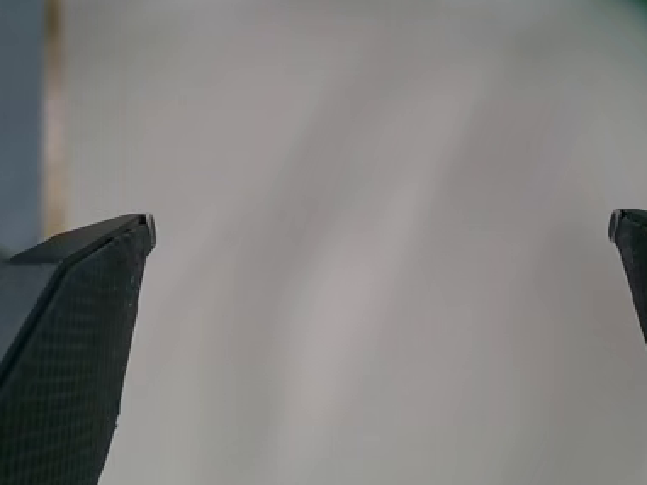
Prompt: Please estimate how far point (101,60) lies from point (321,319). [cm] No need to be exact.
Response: 13 centimeters.

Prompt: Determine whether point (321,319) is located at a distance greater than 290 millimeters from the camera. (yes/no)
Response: No.

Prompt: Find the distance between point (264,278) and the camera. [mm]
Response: 179 millimeters.

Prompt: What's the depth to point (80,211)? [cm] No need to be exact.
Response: 19 centimeters.

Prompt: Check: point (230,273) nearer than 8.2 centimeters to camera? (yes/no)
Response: No.

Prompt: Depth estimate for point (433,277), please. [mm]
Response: 174 millimeters.

